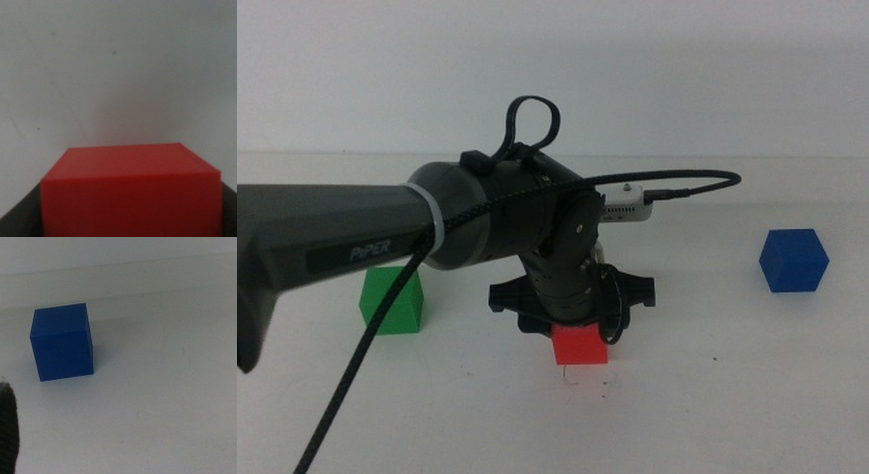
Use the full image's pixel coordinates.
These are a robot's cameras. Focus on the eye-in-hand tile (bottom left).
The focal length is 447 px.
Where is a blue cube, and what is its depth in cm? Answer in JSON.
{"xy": [62, 342], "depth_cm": 39.6}
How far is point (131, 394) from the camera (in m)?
0.39
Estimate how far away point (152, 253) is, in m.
0.63
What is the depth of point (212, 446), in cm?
33.1
